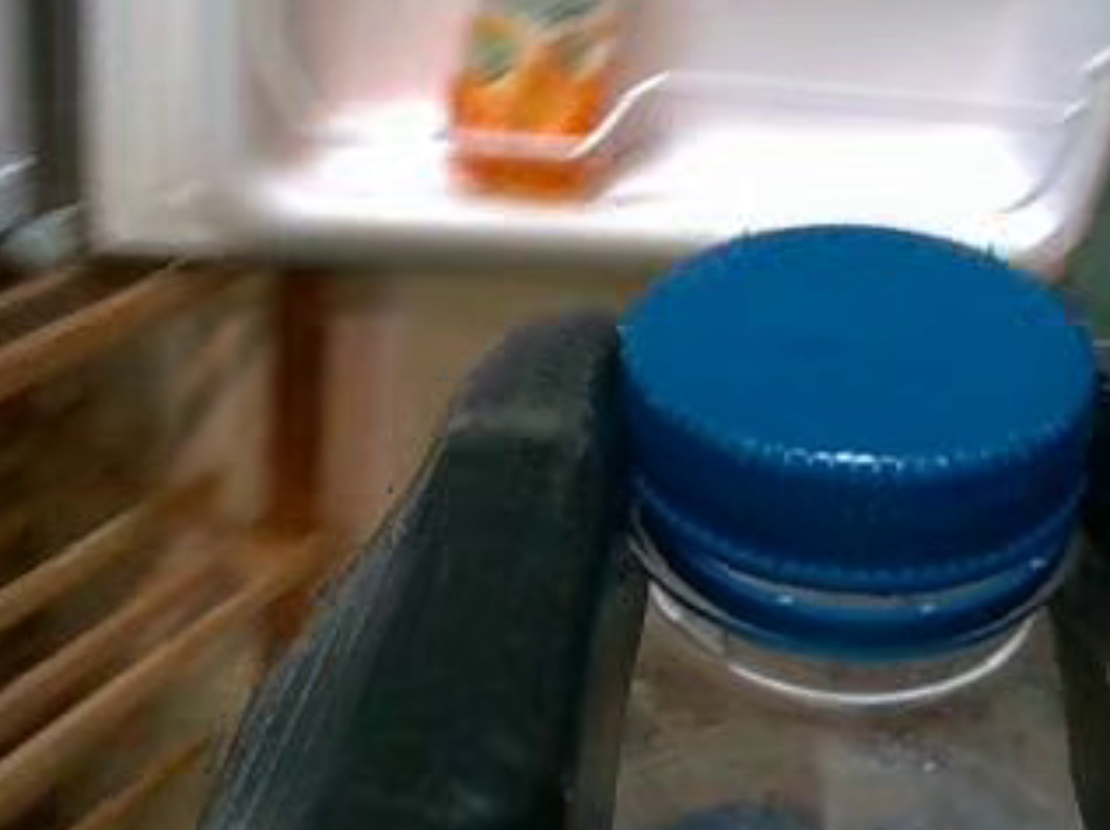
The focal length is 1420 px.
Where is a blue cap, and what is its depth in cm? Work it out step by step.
Pixel: (856, 400)
Endpoints: (632, 443), (1087, 443)
Apparent size = 1087 - 632 = 455 px
Actual size ≈ 2.5 cm
Distance from the camera = focal length * actual size / apparent size = 1420 * 2.5 / 455 = 7.8 cm
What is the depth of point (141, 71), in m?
0.461
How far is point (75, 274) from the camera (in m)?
0.498
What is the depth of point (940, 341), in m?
0.084
